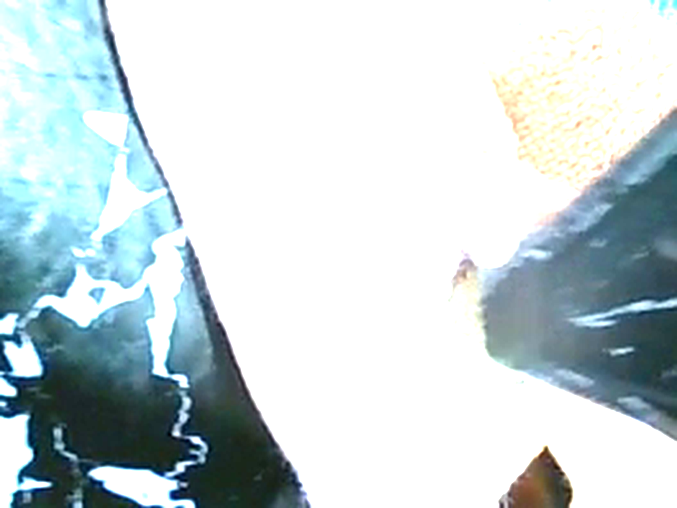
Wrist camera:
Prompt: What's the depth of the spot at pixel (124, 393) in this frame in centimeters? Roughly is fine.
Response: I'd say 13 cm.

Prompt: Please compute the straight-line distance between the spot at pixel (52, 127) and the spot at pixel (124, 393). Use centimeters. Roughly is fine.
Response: Estimated: 3 cm.

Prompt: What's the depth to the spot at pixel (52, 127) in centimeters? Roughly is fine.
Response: Approximately 12 cm.

